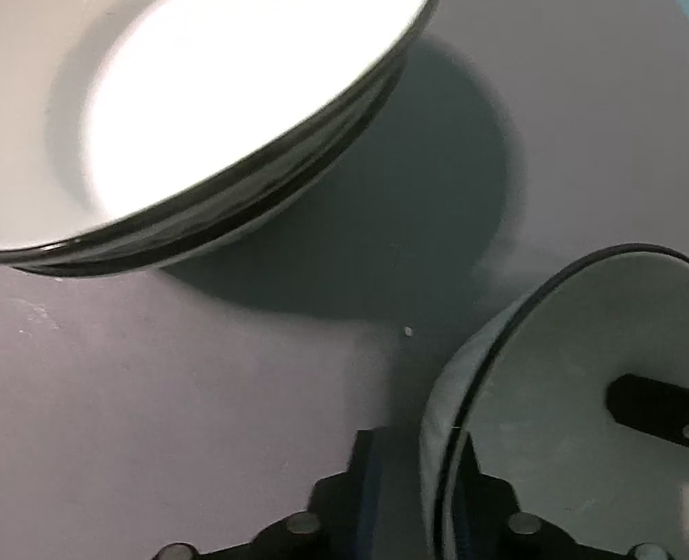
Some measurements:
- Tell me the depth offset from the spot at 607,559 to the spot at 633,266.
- Approximately 3 centimeters.
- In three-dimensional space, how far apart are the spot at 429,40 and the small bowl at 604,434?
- Approximately 16 centimeters.
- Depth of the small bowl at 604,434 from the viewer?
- Approximately 12 centimeters.
